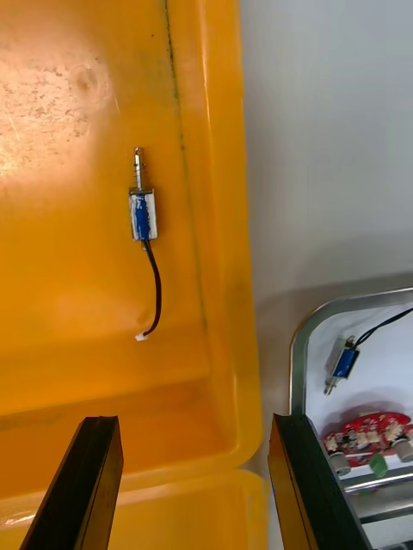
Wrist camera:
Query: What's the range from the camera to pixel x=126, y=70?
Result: About 0.181 m.
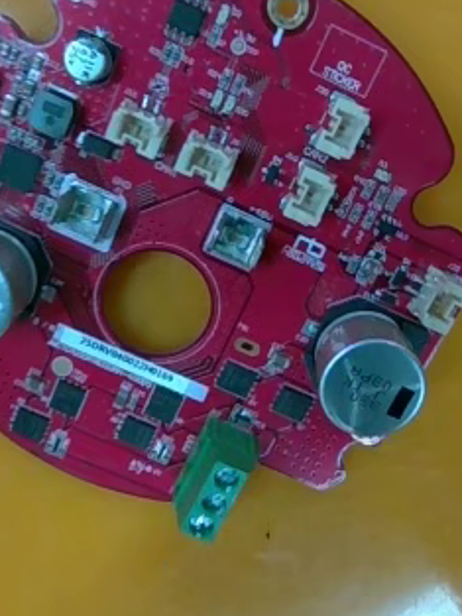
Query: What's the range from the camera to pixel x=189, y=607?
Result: About 0.144 m.
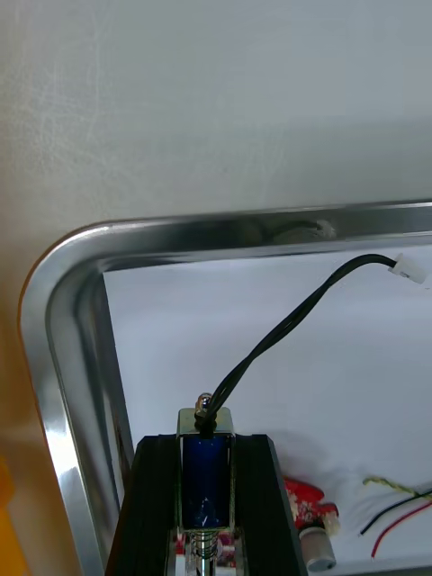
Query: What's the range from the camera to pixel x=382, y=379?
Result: About 0.173 m.
